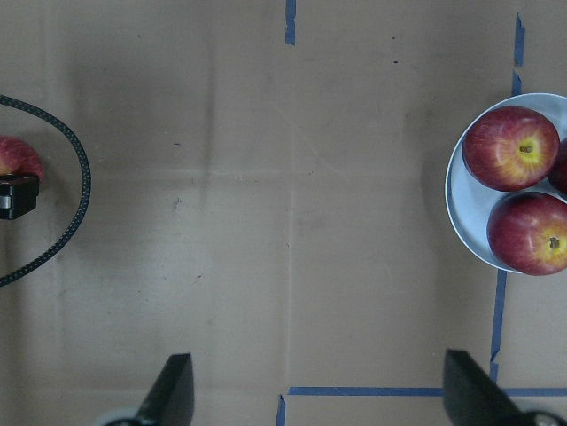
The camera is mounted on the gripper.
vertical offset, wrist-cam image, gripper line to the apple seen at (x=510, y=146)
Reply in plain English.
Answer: The apple seen at (x=510, y=146) is 3.6in up.
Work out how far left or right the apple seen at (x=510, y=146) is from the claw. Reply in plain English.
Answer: 7.2in to the right or so.
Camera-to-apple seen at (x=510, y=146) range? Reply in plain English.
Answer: That's 14.1in.
